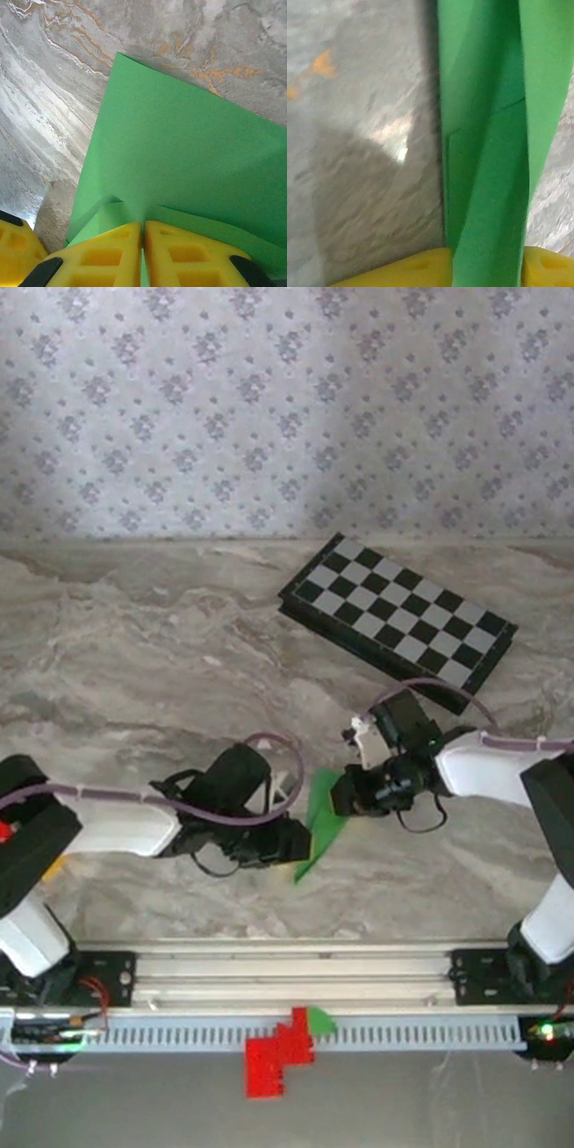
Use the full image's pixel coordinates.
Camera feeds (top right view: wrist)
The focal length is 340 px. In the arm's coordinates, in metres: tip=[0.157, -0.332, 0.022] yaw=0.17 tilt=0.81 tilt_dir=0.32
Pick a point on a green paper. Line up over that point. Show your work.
Green paper: at (484, 103)
Going straight down, the gripper lands at: (479, 263)
Gap right in the image ≈ 0.005 m
Gap up in the image ≈ 0.044 m
Image right, in the arm's axes = (cos(yaw), sin(yaw)) = (cos(0.17), sin(0.17)) = (0.986, 0.169)
Image up, in the arm's axes = (-sin(yaw), cos(yaw)) = (-0.169, 0.986)
Move = gap right × image right + gap up × image up = 0.005 × (0.986, 0.169) + 0.044 × (-0.169, 0.986) = (-0.003, 0.044) m
Goal = tip + move = (0.157, -0.332) + (-0.003, 0.044) = (0.154, -0.288) m
Length of the move = √((-0.003)² + 0.044²) = 0.044 m
Lined up to begin with (within 0.02 m)? 0.044 ≥ 0.02, so no
